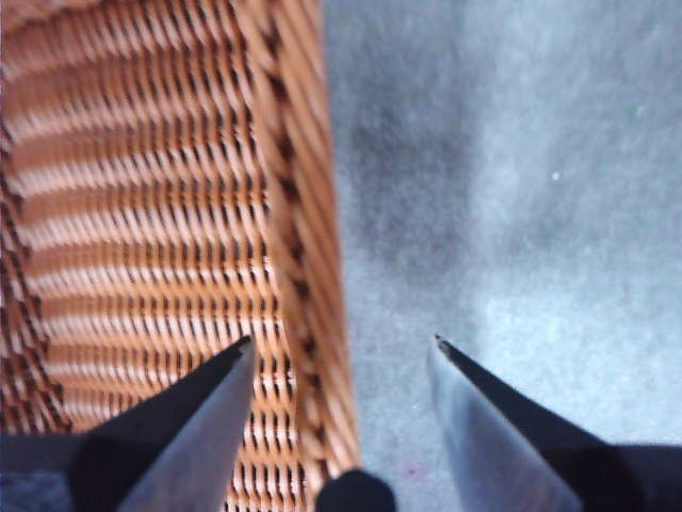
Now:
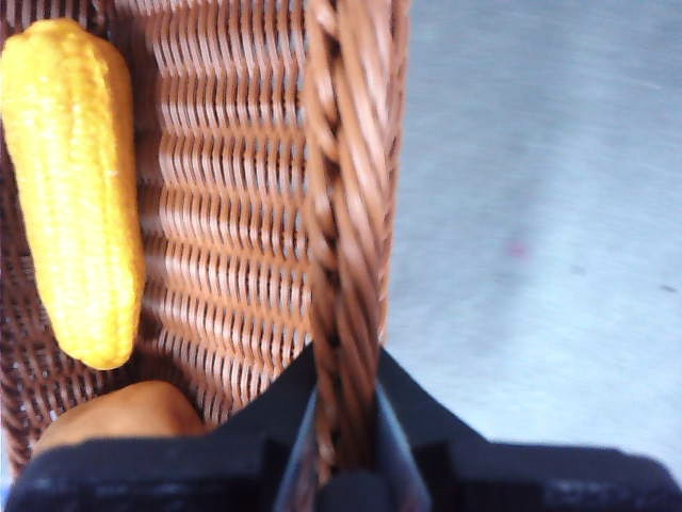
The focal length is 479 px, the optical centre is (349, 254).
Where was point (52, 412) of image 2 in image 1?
out of view
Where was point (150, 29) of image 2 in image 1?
out of view
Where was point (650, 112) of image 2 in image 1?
[618, 219]
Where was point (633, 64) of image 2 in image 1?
[560, 136]
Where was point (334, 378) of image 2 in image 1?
on the gripper
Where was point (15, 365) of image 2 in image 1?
out of view
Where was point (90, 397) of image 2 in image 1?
out of view
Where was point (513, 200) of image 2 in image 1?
[406, 394]
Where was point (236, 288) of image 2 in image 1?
out of view
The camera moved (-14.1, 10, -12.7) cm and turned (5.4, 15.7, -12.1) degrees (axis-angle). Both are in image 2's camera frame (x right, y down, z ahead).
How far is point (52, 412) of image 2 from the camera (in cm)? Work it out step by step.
In image 1: out of view, so can't triangulate
Estimated depth: about 22.1 cm
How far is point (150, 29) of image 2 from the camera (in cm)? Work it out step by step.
In image 1: out of view, so can't triangulate
Estimated depth: about 18.8 cm
